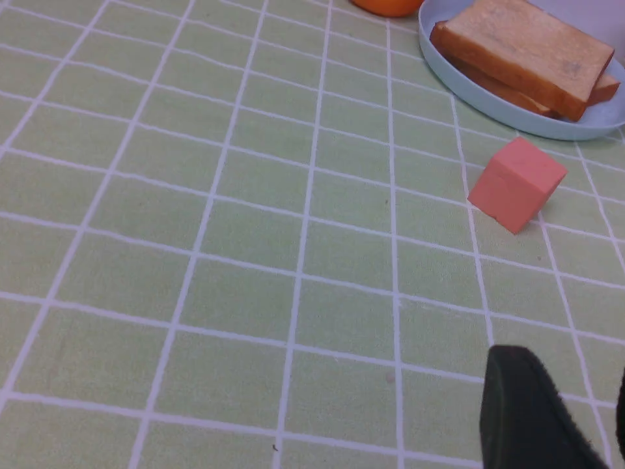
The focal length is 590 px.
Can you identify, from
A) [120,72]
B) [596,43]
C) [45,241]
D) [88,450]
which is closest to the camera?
[88,450]

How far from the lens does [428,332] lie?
262 mm

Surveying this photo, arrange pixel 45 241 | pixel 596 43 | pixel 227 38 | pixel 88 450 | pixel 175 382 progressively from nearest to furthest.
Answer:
pixel 88 450 < pixel 175 382 < pixel 45 241 < pixel 227 38 < pixel 596 43

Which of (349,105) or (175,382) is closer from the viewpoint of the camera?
(175,382)

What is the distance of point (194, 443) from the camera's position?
205 mm

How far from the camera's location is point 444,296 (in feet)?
0.919

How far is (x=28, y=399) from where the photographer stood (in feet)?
0.662

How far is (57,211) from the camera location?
258 millimetres

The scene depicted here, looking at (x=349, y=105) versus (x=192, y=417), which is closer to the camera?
(x=192, y=417)

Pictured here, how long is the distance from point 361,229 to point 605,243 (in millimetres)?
156

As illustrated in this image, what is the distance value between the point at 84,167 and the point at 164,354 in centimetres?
10.5

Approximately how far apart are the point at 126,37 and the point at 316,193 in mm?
155

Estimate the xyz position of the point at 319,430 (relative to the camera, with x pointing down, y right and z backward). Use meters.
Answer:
(0.073, 0.003, -0.218)

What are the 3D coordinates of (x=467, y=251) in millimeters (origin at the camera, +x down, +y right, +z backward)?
(9, 82, -306)

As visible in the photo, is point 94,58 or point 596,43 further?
point 596,43

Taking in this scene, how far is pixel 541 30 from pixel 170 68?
0.958 feet

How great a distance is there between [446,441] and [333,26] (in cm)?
31.8

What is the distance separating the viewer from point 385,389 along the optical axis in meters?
0.237

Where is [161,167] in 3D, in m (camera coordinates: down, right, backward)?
(-0.032, -0.073, -0.292)

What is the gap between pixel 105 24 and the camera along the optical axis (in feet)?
1.191

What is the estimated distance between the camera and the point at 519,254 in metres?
0.315

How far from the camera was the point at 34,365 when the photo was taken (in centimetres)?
21.0

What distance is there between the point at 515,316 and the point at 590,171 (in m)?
0.165
